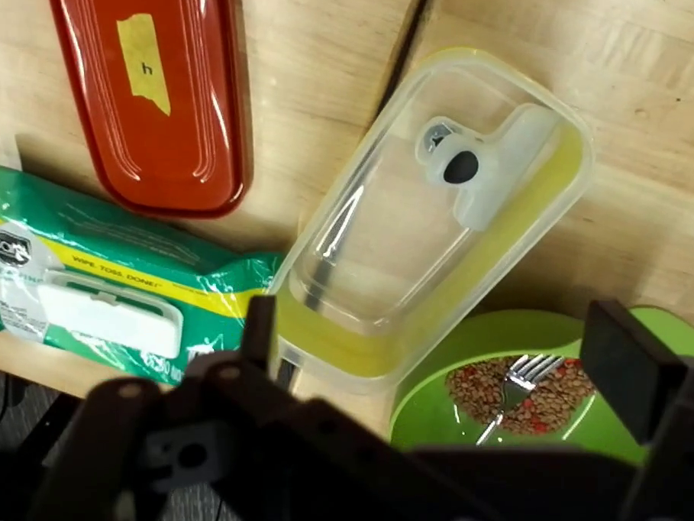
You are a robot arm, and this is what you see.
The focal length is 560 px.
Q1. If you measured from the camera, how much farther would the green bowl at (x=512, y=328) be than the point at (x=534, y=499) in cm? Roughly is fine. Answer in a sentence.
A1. The green bowl at (x=512, y=328) sits 28 cm further back.

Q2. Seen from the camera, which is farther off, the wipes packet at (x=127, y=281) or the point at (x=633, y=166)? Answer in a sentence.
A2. I think the wipes packet at (x=127, y=281).

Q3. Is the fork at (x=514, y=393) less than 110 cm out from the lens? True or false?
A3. true

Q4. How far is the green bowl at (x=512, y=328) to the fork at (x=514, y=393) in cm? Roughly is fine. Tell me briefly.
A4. Close to 11 cm.

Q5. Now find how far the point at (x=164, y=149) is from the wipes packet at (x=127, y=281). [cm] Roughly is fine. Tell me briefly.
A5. About 10 cm, straight-line.

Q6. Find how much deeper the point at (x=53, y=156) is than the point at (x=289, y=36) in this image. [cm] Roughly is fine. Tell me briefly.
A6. 8 cm farther.

